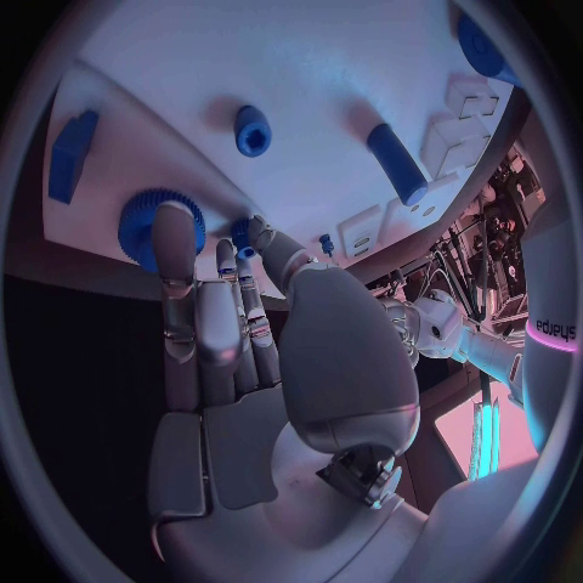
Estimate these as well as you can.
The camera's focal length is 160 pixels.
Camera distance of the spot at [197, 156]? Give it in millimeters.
about 64 mm
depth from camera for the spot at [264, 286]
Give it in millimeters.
about 254 mm
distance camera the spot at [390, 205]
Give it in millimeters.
about 158 mm
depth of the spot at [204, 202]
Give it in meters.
about 0.092 m
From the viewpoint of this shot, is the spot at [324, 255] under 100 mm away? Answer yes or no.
no
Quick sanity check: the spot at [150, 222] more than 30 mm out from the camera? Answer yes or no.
yes
